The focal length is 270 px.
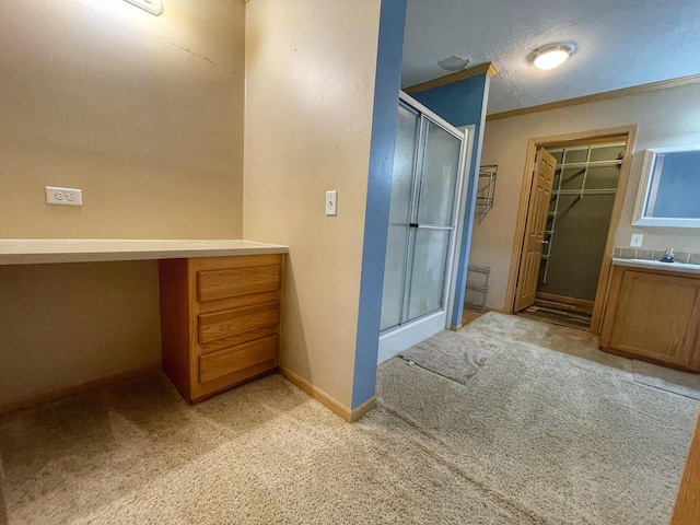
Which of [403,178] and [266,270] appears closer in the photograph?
[266,270]

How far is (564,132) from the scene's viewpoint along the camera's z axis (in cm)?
299

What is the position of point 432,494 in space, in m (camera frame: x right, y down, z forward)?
(0.31, 0.87, 1.03)

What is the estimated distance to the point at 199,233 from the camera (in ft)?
5.97

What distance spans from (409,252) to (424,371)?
89 centimetres

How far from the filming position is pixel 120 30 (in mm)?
1412

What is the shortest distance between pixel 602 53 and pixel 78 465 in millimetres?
4048

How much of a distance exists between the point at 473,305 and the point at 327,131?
9.99ft

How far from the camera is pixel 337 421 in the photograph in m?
1.40

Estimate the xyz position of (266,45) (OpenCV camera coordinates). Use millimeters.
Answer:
(-524, -1358, 1710)

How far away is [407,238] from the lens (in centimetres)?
215

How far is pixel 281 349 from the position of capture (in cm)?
178

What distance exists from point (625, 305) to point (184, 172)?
3548mm

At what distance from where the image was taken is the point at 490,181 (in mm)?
3453

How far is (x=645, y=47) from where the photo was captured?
205 centimetres

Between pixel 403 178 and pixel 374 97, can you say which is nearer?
pixel 374 97

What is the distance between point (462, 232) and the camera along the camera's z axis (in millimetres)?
2693

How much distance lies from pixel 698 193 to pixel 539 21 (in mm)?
2066

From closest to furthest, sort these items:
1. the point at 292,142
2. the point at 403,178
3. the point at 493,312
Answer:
the point at 292,142
the point at 403,178
the point at 493,312

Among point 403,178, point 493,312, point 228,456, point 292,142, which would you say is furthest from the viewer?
point 493,312

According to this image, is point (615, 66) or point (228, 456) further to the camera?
point (615, 66)

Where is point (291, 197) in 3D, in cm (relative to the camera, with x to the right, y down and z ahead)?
(-35, -39, 163)

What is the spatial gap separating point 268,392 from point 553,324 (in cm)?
321
